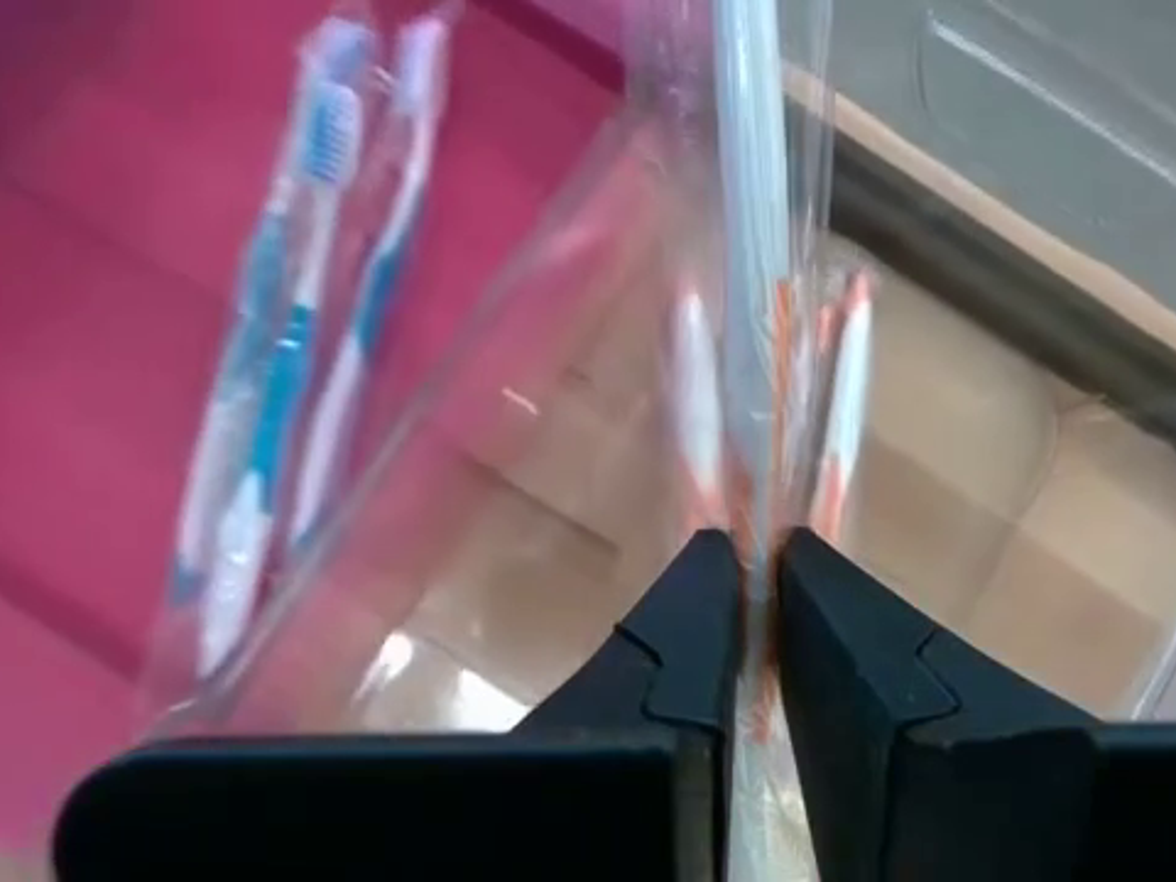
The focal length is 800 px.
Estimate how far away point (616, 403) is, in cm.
25.2
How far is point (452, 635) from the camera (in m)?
0.240
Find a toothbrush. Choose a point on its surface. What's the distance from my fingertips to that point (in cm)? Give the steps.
Where the fingertips would meet: at (772, 571), depth ~ 10.9 cm
Toothbrush: at (331, 131), depth ~ 23.5 cm
Forward = object depth - fingertip depth = 23.5 - 10.9 = 12.6 cm
Right of the fingertips ~ -11.8 cm
Down from the fingertips ~ -10.9 cm
Straight-line distance = sqrt(forward**2 + right**2 + down**2) = sqrt(12.6**2 + (-11.8)**2 + (-10.9)**2) = 20.4 cm
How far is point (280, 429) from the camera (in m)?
0.229
